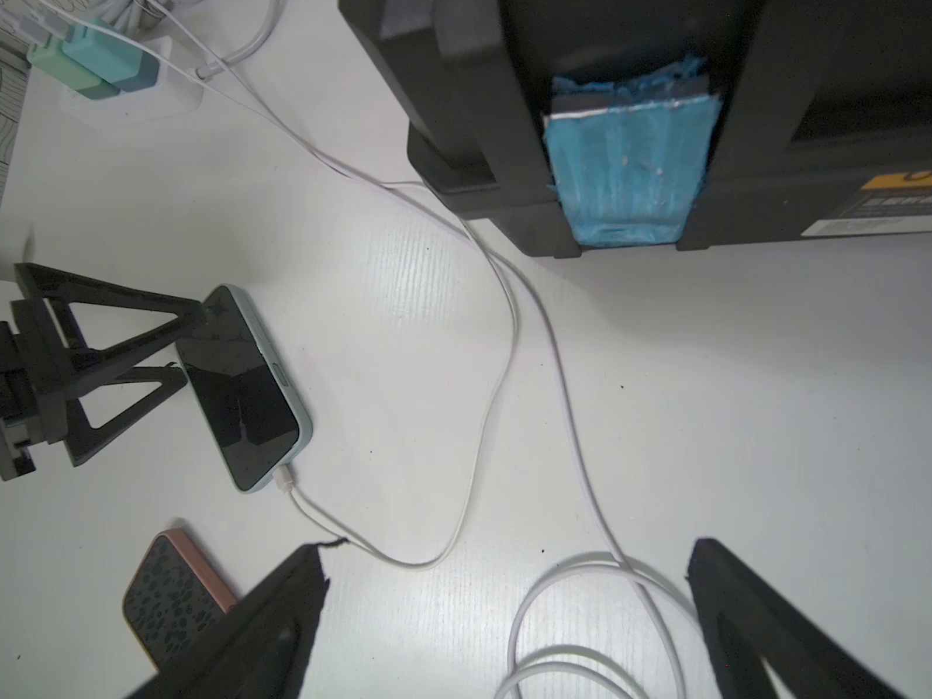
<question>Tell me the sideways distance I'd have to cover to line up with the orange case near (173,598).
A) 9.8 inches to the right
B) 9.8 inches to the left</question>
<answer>B)</answer>
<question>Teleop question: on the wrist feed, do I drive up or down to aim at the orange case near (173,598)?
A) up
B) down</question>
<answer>B)</answer>
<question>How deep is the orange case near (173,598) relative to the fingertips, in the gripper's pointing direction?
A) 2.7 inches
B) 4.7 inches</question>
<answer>B)</answer>
